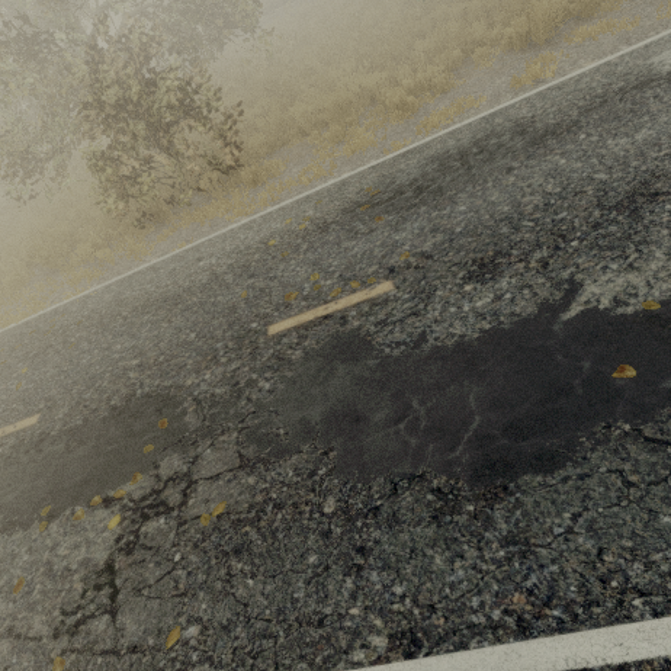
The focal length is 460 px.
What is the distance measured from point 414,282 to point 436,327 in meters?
0.79

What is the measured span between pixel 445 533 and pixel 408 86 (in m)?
9.36

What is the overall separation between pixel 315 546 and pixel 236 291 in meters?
4.03

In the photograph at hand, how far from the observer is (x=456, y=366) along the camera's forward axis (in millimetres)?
4158

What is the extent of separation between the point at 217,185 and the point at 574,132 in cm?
682

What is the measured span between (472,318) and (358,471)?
182 centimetres

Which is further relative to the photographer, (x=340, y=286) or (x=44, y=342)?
(x=44, y=342)

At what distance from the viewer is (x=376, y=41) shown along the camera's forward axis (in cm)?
1317

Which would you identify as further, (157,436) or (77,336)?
(77,336)

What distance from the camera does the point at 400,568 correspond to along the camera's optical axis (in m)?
3.14

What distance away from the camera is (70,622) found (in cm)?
368

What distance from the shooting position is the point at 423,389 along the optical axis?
411 centimetres

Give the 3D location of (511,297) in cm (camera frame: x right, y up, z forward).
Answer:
(163, 34, 452)

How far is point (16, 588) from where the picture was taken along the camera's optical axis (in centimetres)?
411

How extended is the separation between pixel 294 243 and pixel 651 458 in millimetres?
5148

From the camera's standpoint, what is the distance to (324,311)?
541cm

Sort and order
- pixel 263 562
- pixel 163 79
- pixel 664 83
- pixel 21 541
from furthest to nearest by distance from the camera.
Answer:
pixel 163 79 → pixel 664 83 → pixel 21 541 → pixel 263 562

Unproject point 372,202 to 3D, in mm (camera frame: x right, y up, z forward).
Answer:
(511, 1907, 6959)

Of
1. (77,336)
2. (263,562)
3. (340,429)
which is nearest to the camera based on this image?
(263,562)

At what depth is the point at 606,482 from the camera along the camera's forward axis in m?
3.10

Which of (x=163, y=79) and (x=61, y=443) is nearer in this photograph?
(x=61, y=443)

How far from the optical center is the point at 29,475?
5.24m

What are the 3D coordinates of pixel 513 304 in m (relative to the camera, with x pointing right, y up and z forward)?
(1.62, 0.27, 4.45)
